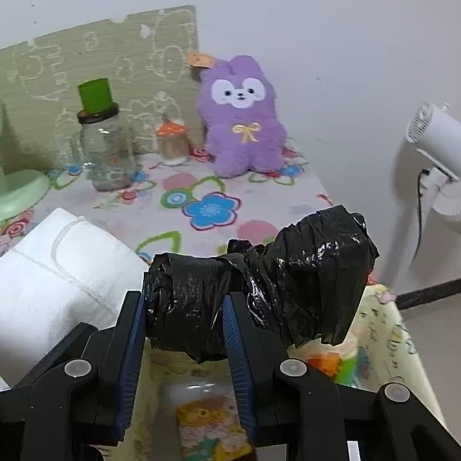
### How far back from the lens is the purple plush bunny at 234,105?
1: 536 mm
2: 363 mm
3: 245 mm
1

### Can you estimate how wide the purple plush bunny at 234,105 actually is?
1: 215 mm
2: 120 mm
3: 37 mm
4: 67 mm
2

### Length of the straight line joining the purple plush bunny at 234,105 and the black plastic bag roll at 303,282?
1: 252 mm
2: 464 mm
2

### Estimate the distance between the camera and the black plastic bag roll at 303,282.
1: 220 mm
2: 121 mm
2

